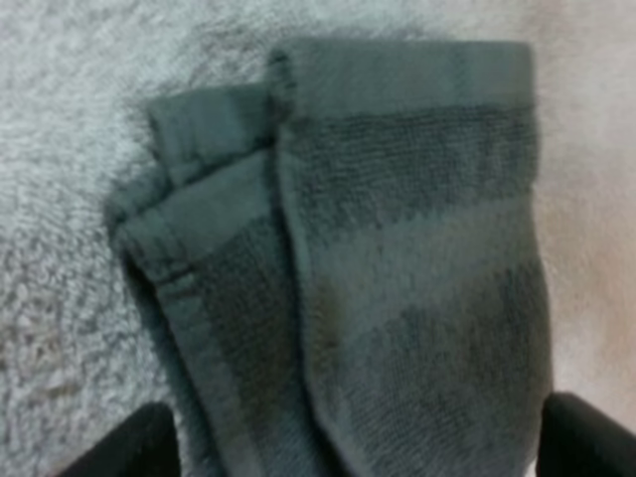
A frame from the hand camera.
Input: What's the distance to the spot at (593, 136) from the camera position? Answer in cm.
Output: approx. 29.8 cm
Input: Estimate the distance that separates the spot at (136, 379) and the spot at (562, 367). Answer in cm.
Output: approx. 22.7 cm
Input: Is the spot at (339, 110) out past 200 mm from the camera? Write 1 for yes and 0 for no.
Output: 0
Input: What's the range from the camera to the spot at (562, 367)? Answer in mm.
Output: approx. 294 mm
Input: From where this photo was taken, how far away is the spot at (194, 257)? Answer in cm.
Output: approx. 12.5 cm
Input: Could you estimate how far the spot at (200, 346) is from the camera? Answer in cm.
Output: approx. 13.0 cm
